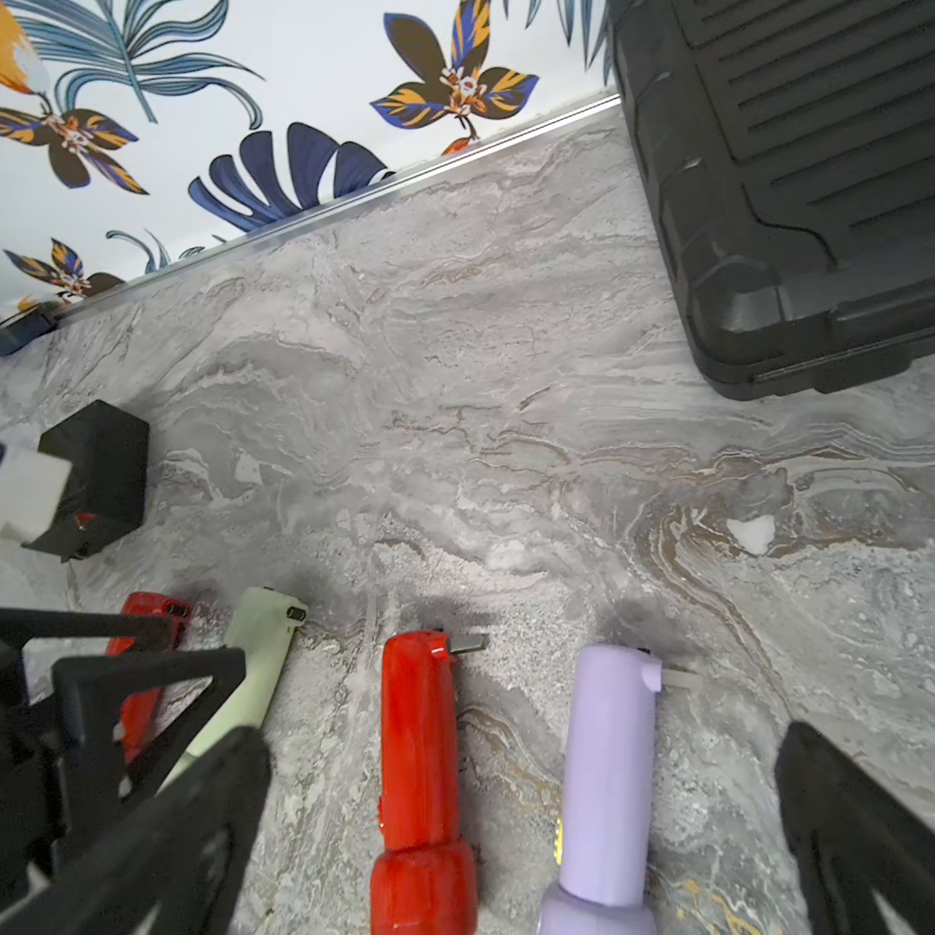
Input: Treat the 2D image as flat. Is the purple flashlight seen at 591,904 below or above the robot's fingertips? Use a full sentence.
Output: The purple flashlight seen at 591,904 appears below the robot's fingertips in the 2D image.
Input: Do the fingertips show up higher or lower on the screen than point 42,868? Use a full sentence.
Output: The fingertips are higher in the image.
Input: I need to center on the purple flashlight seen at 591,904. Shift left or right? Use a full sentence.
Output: To reach the purple flashlight seen at 591,904, the hand has to go right.
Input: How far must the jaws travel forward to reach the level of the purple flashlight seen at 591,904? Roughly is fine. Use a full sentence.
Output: The purple flashlight seen at 591,904 lies ahead of the gripper tips, along the gripper axis, by 0.05 meters.
